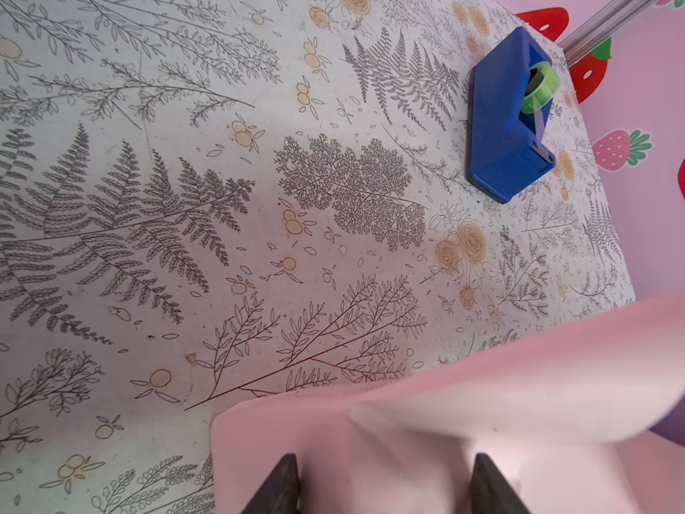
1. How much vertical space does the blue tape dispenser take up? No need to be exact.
It's 8 cm tall.
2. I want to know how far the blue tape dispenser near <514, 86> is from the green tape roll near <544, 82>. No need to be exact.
~3 cm
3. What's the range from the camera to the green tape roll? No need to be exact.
The camera is 33 cm from the green tape roll.
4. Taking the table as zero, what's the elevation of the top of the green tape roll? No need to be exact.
It reaches 8 cm.
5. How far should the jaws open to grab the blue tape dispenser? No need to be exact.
The blue tape dispenser: about 8 cm.
